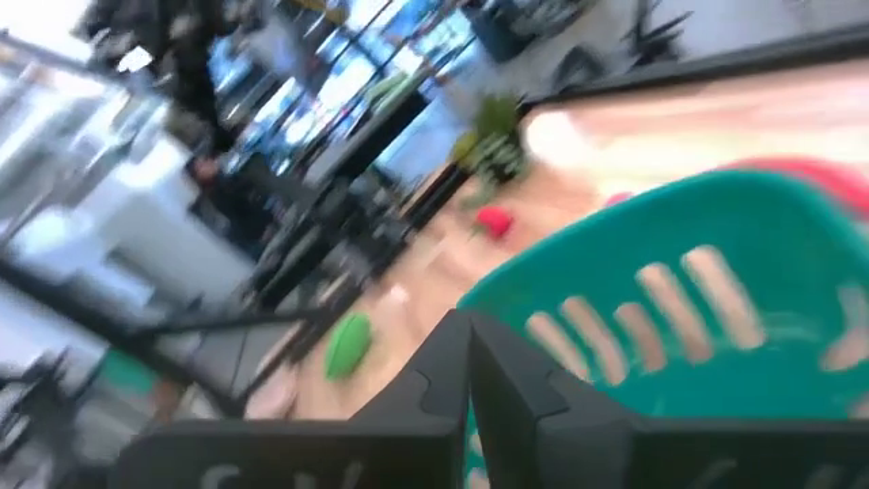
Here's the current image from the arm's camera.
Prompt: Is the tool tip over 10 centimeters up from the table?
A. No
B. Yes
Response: B. Yes

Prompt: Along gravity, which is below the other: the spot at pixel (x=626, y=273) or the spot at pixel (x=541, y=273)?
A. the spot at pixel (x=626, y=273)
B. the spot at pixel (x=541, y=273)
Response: A. the spot at pixel (x=626, y=273)

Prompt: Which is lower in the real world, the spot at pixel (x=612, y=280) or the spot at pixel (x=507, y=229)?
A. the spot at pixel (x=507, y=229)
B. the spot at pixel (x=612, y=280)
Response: A. the spot at pixel (x=507, y=229)

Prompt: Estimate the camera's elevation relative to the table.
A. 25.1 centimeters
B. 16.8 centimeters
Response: A. 25.1 centimeters

